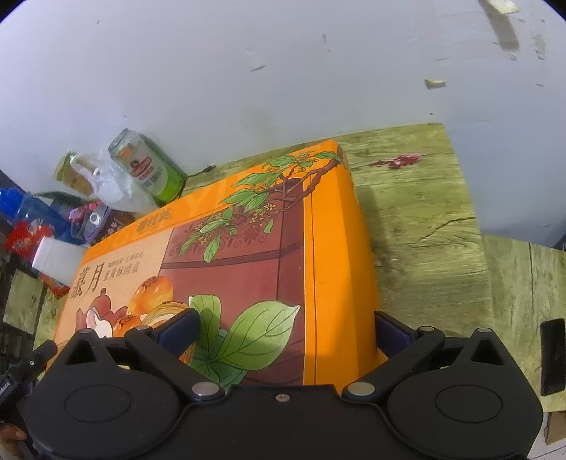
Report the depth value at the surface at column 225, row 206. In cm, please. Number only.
19
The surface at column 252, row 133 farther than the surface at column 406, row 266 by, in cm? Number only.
15
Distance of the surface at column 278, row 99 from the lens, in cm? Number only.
33
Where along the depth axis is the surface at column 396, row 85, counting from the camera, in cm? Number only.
27
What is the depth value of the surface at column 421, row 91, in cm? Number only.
27
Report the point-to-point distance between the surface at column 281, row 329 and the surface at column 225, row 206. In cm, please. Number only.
10
